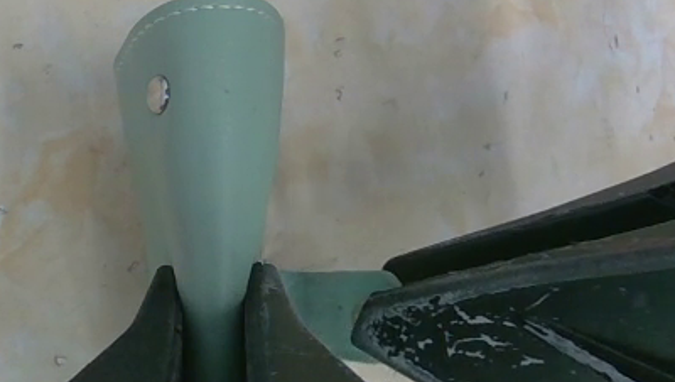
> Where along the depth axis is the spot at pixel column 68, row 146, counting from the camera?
171 mm
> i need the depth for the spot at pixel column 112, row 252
176 mm
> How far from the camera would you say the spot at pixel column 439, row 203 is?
228 mm
